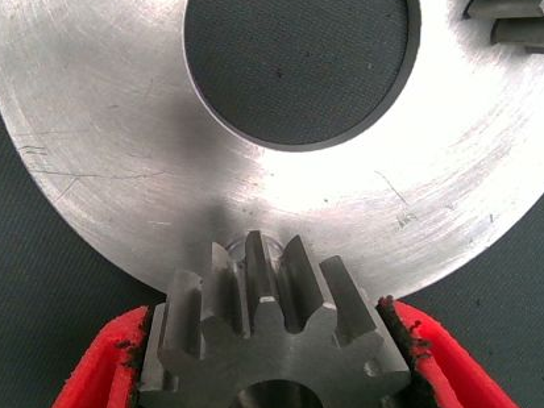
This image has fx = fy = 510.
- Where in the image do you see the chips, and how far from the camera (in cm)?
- I can't spot any chips.
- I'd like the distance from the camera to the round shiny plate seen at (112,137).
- 11.2 centimetres, roughly.
